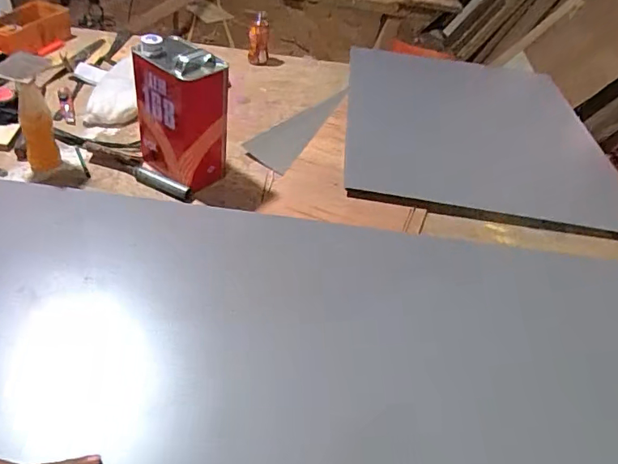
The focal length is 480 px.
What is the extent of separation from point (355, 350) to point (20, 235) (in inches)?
25.74

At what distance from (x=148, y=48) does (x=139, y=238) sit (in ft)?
1.160

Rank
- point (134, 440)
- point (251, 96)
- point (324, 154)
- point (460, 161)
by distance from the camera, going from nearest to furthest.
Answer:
point (134, 440) < point (324, 154) < point (251, 96) < point (460, 161)

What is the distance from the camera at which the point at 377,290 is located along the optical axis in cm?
87.2

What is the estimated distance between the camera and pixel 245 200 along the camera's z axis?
0.935m

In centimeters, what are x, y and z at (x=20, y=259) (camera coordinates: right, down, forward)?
(-54.4, 5.3, 86.6)

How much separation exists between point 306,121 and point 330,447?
71.2 cm

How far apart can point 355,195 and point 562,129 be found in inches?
44.87

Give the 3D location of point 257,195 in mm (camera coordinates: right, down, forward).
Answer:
(-104, -74, 950)

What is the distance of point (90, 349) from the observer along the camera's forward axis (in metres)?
0.877

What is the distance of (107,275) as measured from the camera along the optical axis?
0.890 metres

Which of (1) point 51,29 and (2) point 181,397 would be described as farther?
(1) point 51,29

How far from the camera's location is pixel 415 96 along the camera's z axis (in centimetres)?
172.0

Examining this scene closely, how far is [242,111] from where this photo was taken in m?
1.219

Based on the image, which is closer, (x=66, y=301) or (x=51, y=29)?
(x=66, y=301)

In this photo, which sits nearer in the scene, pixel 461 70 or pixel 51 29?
pixel 51 29

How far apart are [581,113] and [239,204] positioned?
2212mm

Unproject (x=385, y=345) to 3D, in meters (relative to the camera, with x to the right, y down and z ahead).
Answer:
(0.125, 0.189, 0.846)

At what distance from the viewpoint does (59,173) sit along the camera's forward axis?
0.950 meters

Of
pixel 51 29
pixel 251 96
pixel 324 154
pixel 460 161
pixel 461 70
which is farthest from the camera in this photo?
pixel 460 161

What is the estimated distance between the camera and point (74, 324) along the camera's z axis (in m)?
0.877

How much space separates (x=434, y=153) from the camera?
6.173 feet

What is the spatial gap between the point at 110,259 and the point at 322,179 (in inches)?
18.16
